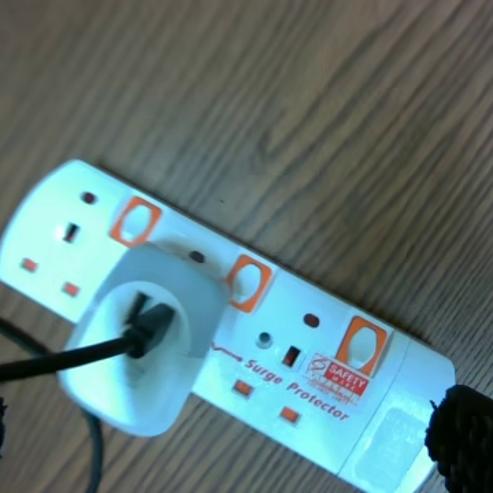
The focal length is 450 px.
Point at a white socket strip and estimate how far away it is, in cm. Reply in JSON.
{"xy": [327, 378], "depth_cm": 18.1}
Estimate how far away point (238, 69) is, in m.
0.209
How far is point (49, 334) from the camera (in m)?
0.224
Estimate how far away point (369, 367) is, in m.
0.179
